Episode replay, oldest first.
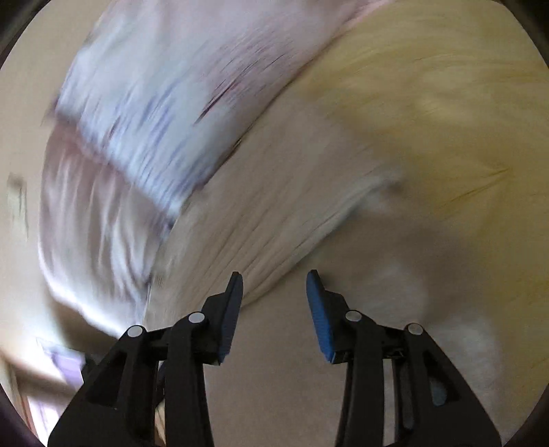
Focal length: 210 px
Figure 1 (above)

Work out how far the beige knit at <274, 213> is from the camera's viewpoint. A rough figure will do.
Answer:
17 cm.
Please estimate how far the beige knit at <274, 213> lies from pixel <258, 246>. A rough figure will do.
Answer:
3 cm.
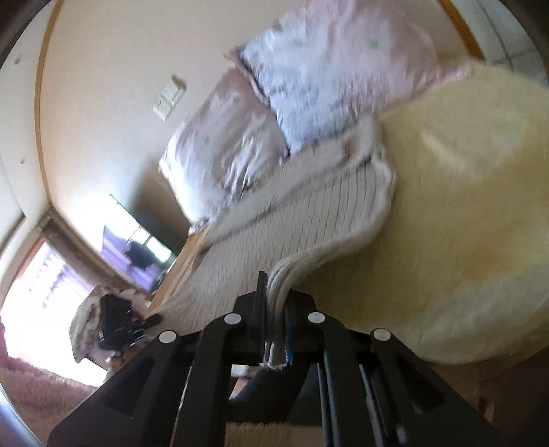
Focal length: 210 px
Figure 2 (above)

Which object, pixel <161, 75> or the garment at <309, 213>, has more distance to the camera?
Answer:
Pixel <161, 75>.
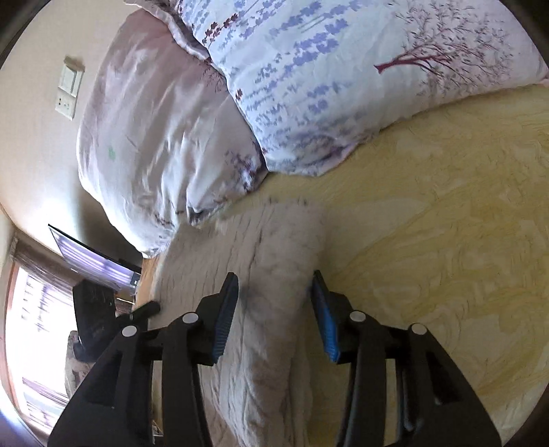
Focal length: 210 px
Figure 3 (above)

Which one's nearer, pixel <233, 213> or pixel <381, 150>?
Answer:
Pixel <381, 150>.
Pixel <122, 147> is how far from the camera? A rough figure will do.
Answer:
25 cm.
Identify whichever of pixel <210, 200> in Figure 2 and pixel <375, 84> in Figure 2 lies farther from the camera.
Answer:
Pixel <210, 200> in Figure 2.
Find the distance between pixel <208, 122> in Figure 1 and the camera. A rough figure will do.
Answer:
21 cm.
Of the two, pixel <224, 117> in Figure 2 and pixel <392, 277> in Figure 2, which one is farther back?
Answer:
Pixel <224, 117> in Figure 2.
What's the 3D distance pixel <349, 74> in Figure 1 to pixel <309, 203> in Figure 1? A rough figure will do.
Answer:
14 cm.
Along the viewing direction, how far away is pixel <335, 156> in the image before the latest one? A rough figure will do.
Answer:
32 cm.
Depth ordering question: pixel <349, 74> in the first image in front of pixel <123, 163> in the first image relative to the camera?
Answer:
Yes.
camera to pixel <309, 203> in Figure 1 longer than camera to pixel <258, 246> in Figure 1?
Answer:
No.
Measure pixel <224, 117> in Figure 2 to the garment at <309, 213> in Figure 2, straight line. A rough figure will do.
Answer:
42 cm.
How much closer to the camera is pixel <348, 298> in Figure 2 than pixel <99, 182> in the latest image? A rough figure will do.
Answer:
14 cm.
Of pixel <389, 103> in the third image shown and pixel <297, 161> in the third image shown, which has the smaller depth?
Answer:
Pixel <389, 103> in the third image shown.
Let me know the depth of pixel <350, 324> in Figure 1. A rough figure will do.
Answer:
7 cm.
